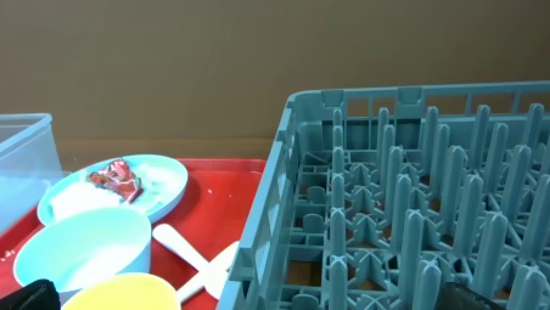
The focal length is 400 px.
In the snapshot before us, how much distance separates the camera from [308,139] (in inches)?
21.26

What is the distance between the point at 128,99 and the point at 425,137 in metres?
0.475

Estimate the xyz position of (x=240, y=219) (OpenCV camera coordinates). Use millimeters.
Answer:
(-39, 72, 441)

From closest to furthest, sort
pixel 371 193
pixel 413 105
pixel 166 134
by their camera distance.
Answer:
pixel 371 193 → pixel 413 105 → pixel 166 134

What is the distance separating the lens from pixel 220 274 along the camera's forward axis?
1.149ft

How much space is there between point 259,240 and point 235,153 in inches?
13.81

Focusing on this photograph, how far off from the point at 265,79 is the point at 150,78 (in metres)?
0.195

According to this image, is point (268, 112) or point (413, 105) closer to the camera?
point (413, 105)

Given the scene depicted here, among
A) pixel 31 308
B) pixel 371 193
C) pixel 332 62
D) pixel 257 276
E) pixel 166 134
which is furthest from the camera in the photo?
pixel 166 134

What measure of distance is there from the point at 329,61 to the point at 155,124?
0.314 meters

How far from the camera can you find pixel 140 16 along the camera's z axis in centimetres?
60.3

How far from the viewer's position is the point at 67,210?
1.508ft

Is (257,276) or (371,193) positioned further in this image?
(371,193)

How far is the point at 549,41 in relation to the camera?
21.33 inches

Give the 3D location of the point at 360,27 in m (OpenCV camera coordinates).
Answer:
(0.120, -0.181, 0.567)

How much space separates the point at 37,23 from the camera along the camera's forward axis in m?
0.630

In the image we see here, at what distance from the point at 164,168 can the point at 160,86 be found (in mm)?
177

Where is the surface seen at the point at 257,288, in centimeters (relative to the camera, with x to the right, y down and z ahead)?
(-1.2, 8.8, 25.8)

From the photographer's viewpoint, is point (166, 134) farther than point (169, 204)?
Yes

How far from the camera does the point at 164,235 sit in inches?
16.08

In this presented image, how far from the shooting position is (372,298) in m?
0.289

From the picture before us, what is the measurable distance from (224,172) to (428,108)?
270 millimetres

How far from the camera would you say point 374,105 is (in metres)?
0.522
